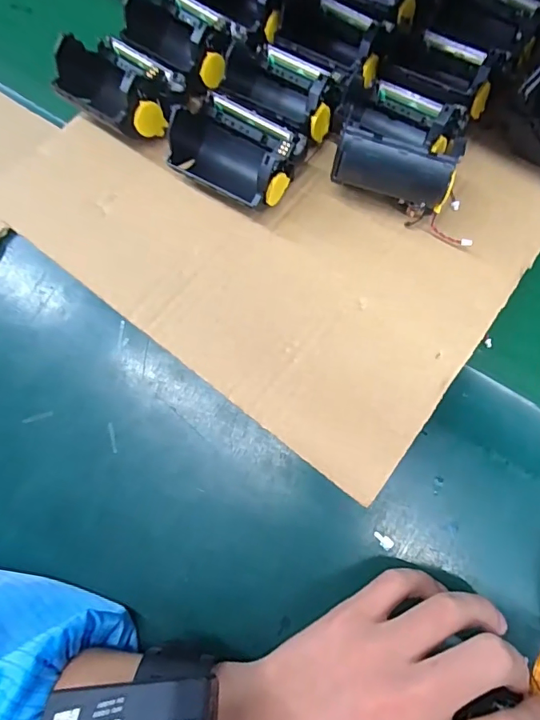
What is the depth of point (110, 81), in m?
0.257
